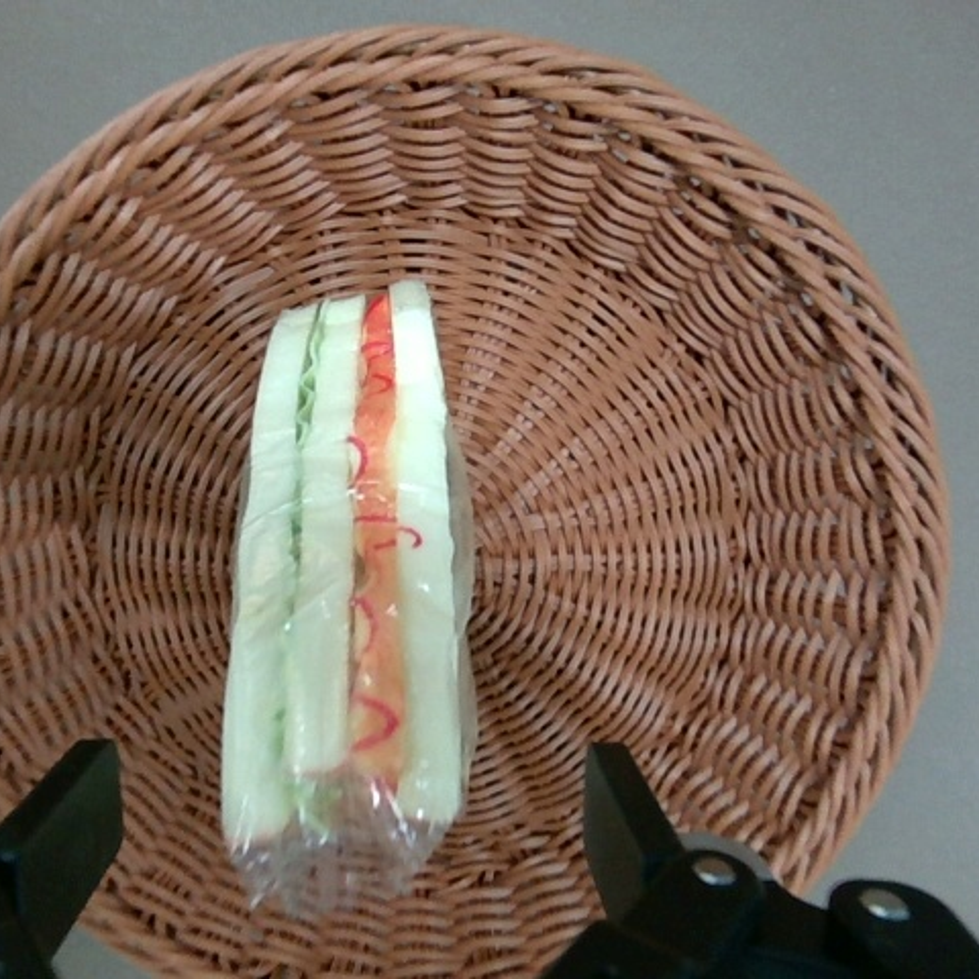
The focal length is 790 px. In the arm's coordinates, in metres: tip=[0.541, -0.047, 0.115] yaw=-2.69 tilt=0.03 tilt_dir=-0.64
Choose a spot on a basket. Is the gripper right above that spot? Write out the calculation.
Basket: pixel (739, 408)
Going straight down, the gripper lands at: (358, 753)
Error right in the image ≈ 0.114 m
Error up in the image ≈ 0.067 m
Image right, in the arm's axes = (cos(yaw), sin(yaw)) = (cos(-2.69), sin(-2.69)) = (-0.900, -0.436)
Image up, in the arm's axes = (-sin(yaw), cos(yaw)) = (0.436, -0.900)
Move = error right · image right + error up · image up = 0.114 · (-0.900, -0.436) + 0.067 · (0.436, -0.900) = (-0.073, -0.110) m
Goal = tip + move = (0.541, -0.047) + (-0.073, -0.110) = (0.468, -0.157) m
Length of the move = √((-0.073)² + (-0.110)²) = 0.132 m
Lined up (within 0.02 m)? 0.132 ≥ 0.02, so no
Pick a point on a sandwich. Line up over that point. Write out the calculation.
Sandwich: pixel (353, 592)
Going straight down, the gripper lands at: (358, 753)
Error right in the image ≈ -0.002 m
Error up in the image ≈ 0.031 m
Image right, in the arm's axes = (cos(yaw), sin(yaw)) = (cos(-2.69), sin(-2.69)) = (-0.900, -0.436)
Image up, in the arm's axes = (-sin(yaw), cos(yaw)) = (0.436, -0.900)
Move = error right · image right + error up · image up = -0.002 · (-0.900, -0.436) + 0.031 · (0.436, -0.900) = (0.015, -0.027) m
Goal = tip + move = (0.541, -0.047) + (0.015, -0.027) = (0.556, -0.074) m
Length of the move = √(0.015² + (-0.027)²) = 0.031 m
Lined up already (within 0.02 m)? 0.031 ≥ 0.02, so no
